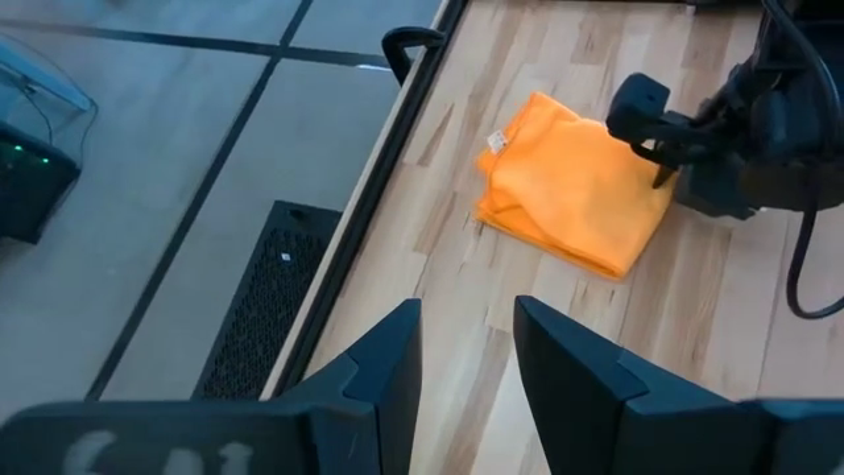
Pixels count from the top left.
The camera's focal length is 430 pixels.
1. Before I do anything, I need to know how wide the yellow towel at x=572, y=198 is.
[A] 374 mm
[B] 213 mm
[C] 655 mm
[B] 213 mm
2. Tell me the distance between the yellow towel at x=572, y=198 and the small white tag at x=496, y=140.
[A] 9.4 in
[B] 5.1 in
[B] 5.1 in
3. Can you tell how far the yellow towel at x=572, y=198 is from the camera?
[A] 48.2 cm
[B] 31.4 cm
[A] 48.2 cm
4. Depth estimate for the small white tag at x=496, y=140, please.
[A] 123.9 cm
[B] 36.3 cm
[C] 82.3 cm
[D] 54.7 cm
[D] 54.7 cm
